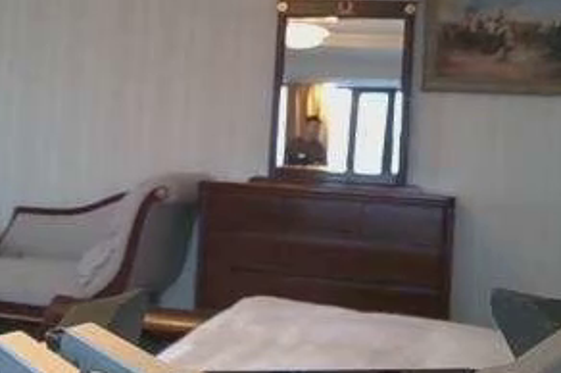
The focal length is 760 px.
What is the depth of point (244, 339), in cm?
152.4
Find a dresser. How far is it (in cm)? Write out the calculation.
Pixel: (364, 247)
Endpoints: (200, 242), (450, 251)
Size in the image = √((450 - 200)² + (251 - 242)²) = 250 px
Actual size ≈ 109.2 cm
Depth = focal length × actual size / size in the image = 760 × 109.2 / 250 = 332.0 cm
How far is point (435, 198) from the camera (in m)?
3.193
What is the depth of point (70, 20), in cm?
404.0
